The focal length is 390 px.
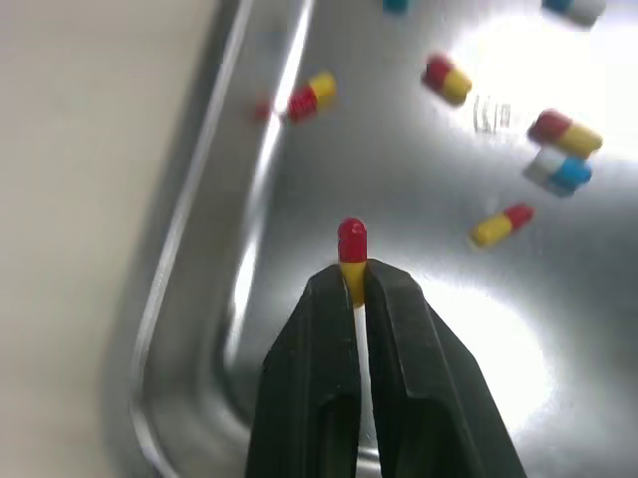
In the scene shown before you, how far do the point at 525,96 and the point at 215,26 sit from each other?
0.115 metres

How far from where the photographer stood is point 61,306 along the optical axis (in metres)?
0.128

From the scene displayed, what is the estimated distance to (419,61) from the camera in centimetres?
15.3

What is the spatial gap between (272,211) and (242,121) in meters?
0.033

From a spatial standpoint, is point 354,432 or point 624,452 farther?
point 624,452

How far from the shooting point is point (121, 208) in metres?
0.137

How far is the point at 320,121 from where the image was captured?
0.147 meters

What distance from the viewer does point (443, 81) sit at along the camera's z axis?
147 millimetres

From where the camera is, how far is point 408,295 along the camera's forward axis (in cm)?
7.8

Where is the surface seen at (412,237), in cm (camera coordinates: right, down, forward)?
(3.1, -0.1, 13.2)

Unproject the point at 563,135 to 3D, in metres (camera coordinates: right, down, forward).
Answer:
(0.086, -0.037, 0.138)

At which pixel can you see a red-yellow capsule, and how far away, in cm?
(352, 243), 9.3 cm

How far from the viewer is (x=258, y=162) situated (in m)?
0.142

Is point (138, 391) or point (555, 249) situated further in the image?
point (555, 249)

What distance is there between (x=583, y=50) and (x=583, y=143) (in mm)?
44

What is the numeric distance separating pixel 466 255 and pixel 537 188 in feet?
0.119

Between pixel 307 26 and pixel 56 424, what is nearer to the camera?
pixel 56 424

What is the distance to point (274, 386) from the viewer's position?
2.42 inches
